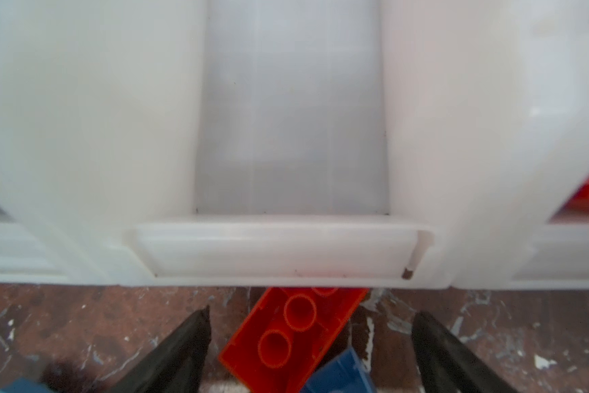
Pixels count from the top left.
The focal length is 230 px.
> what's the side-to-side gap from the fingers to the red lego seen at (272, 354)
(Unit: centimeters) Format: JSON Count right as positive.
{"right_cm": -1.3}
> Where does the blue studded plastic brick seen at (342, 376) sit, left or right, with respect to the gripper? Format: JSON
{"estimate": "right"}
